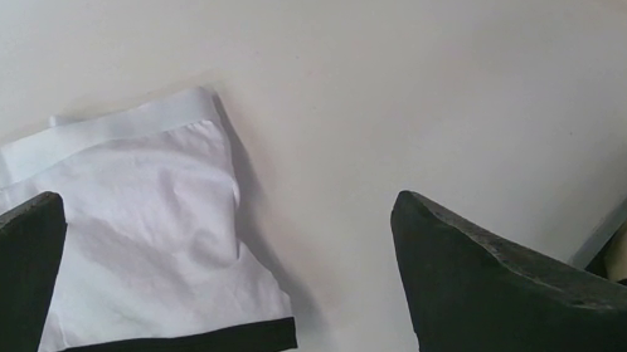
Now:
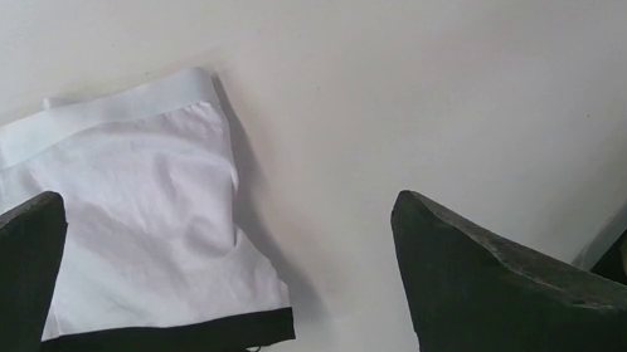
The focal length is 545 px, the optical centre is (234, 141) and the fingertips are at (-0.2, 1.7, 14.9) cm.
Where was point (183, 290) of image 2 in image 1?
[189, 301]
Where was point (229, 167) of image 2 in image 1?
[231, 182]
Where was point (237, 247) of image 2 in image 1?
[240, 259]
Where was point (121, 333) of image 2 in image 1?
[127, 345]
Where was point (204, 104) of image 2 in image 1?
[206, 122]
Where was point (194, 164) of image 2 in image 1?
[197, 179]
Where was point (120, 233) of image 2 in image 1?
[126, 246]
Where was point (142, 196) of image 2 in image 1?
[147, 211]
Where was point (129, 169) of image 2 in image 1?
[134, 184]
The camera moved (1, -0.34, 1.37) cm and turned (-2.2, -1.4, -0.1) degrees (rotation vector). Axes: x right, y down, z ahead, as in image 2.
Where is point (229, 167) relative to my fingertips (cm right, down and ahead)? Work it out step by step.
In image 1: (231, 182)
Lens distortion: small
With the camera's turn undone = (231, 182) rotated by (2.2, 1.4, 0.1) degrees = (244, 161)
Parallax in x = 244 - 229 = 15 px
Pixels from centre = 244 - 234 = 10 px
Depth = (focal length * move right - pixels from centre * move ahead) / parallax = (545 * 1 - 10 * 1.37) / 15 = (545 - 13.7) / 15 = 531.3 / 15 = 35.4 cm
Right of the camera = (x - centre x) * depth / focal length = (229 - 234) * 35.4 / 545 = -0.3 cm
Down from the camera = (y - centre y) * depth / focal length = (167 - 141) * 35.4 / 545 = 1.7 cm
From the fingertips = (right, down, depth) - fingertips = (-0.3, 1.7, 35.4) - (-0.2, 1.7, 14.9) = (-0.1, 0.0, 20.5) cm
Would closing now pinch that exact spot? no
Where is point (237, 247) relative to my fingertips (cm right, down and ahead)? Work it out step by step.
In image 1: (240, 259)
Lens distortion: small
With the camera's turn undone = (240, 259) rotated by (2.2, 1.4, 0.1) degrees = (253, 237)
Parallax in x = 253 - 237 = 16 px
Pixels from centre = 253 - 234 = 19 px
Depth = (focal length * move right - pixels from centre * move ahead) / parallax = (545 * 1 - 19 * 1.37) / 16 = (545 - 26.03) / 16 = 518.97 / 16 = 32.4 cm
Right of the camera = (x - centre x) * depth / focal length = (237 - 234) * 32.4 / 545 = 0.2 cm
Down from the camera = (y - centre y) * depth / focal length = (247 - 141) * 32.4 / 545 = 6.3 cm
From the fingertips = (right, down, depth) - fingertips = (0.2, 6.3, 32.4) - (-0.2, 1.7, 14.9) = (0.4, 4.6, 17.5) cm
Would closing now pinch that exact spot? no
